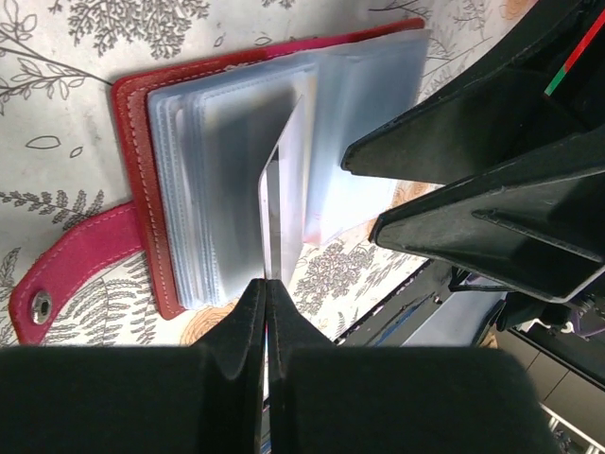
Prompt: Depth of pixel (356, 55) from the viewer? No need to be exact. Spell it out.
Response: seven inches

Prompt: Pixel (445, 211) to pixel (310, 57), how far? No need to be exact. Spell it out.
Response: three inches

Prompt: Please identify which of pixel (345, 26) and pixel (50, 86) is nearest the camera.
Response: pixel (50, 86)

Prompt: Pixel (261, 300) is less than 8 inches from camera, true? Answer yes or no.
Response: yes

